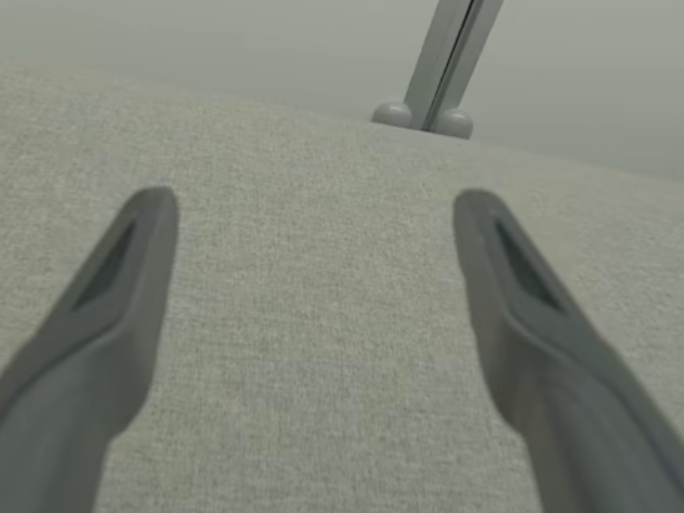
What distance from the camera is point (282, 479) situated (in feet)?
0.74

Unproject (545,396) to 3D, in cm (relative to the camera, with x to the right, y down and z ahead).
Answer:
(2.1, 1.4, 7.6)

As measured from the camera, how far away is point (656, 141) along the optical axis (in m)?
0.79

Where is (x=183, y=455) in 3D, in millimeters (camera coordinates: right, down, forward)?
(-47, 58, 224)

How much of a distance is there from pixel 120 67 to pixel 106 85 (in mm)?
320

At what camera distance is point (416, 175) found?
1.242 ft

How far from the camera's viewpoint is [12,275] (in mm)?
259

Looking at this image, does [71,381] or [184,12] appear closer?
[71,381]

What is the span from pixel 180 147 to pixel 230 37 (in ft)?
1.19

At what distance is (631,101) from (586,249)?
1.542 ft

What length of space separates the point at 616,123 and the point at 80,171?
62.8 cm

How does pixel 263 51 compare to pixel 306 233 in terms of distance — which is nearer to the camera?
pixel 306 233

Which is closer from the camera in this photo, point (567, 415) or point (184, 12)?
point (567, 415)

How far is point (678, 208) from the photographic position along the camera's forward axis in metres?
0.43

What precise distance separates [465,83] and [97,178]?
50.3 cm

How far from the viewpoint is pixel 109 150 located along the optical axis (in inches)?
13.10

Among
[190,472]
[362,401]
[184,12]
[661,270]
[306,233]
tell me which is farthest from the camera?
[184,12]

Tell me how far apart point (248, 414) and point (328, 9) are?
0.51m

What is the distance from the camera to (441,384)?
268mm

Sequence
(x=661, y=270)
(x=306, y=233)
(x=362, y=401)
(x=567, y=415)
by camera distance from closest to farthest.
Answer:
(x=567, y=415) → (x=362, y=401) → (x=306, y=233) → (x=661, y=270)

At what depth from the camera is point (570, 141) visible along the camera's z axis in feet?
2.59

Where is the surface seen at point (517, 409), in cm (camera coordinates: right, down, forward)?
(1.9, 1.7, 8.3)

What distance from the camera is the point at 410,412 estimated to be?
0.838 ft
